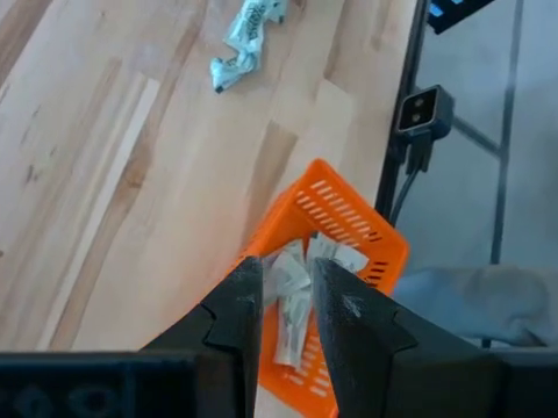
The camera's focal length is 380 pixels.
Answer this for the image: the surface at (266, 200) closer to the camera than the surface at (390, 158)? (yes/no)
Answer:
yes
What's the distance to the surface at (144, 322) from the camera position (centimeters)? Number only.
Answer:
25.4
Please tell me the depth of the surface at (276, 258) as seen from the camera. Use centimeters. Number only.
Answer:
29.4
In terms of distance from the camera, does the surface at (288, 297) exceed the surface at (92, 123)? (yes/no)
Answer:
yes
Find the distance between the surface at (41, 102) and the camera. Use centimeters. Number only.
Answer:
23.8
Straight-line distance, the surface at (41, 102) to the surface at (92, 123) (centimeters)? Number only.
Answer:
3.3
